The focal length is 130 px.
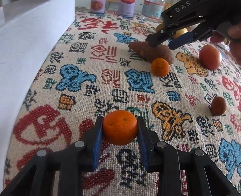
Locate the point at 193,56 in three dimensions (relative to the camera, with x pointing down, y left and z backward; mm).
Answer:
(-109, -200, -291)

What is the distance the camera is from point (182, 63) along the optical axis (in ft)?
0.82

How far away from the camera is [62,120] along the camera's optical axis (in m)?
0.13

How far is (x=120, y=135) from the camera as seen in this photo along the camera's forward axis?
0.321ft

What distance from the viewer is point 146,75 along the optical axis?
7.97 inches

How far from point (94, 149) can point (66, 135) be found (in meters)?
0.06

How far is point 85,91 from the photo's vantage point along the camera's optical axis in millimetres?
161

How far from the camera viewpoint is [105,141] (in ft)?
0.41

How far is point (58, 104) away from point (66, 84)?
35mm

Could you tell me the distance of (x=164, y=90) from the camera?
0.19 m

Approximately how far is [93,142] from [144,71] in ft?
0.52

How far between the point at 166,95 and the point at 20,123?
0.20 m

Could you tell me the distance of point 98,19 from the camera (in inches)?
14.02

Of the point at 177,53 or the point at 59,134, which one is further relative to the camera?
the point at 177,53

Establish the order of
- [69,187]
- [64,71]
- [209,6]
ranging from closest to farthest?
[69,187] < [209,6] < [64,71]

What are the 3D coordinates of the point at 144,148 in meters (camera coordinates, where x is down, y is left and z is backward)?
(0.034, -0.016, -0.079)

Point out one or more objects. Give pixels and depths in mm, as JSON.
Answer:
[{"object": "patterned tablecloth", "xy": [112, 83], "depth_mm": 179}, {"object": "orange tangerine", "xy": [120, 127], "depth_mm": 98}, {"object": "small brown fruit", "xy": [218, 106], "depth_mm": 153}]
